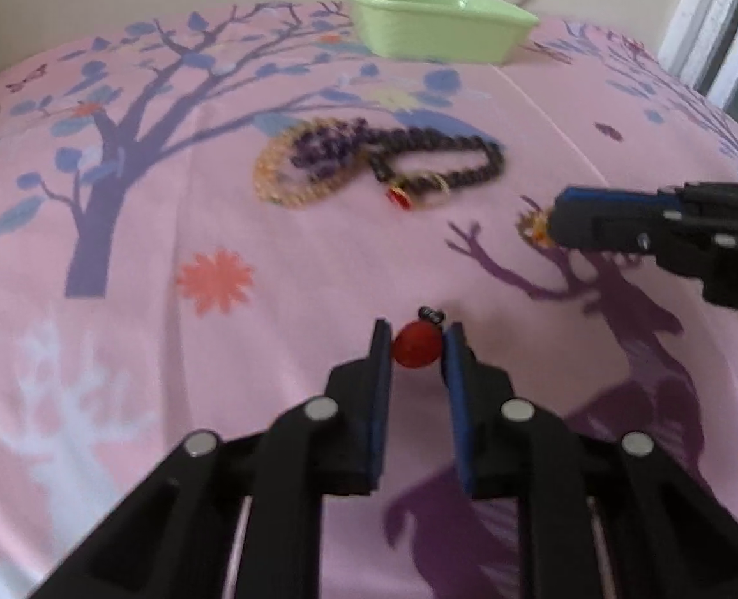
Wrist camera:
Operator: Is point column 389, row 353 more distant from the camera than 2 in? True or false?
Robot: true
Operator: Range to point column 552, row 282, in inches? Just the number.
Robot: 6.2
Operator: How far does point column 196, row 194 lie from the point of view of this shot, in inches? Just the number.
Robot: 6.7
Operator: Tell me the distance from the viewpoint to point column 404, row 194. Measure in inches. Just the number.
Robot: 6.8
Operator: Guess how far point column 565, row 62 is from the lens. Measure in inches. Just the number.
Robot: 13.6
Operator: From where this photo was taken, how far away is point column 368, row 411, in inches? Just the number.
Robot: 3.3
